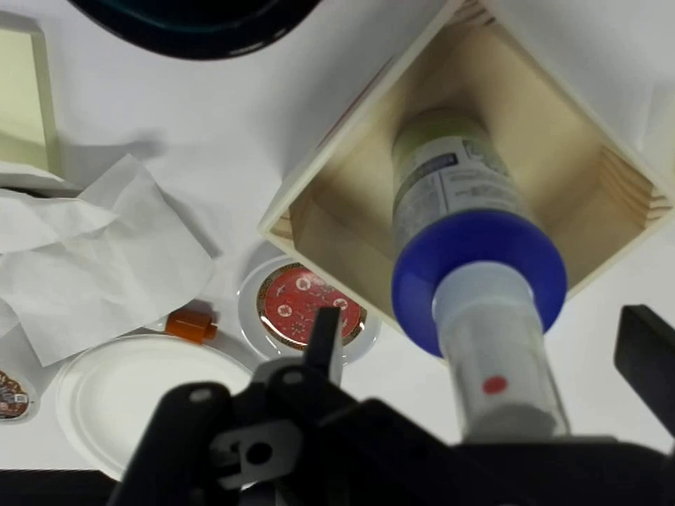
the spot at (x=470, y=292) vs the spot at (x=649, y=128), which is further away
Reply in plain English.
The spot at (x=649, y=128) is more distant.
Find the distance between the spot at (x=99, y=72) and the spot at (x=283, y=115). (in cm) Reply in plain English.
Approximately 9.3 centimetres.
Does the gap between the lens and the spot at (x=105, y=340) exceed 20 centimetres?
Yep.
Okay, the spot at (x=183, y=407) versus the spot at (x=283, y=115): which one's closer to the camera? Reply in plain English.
The closer one is the spot at (x=183, y=407).
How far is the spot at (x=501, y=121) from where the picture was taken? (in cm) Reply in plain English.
About 25.8 centimetres from the camera.
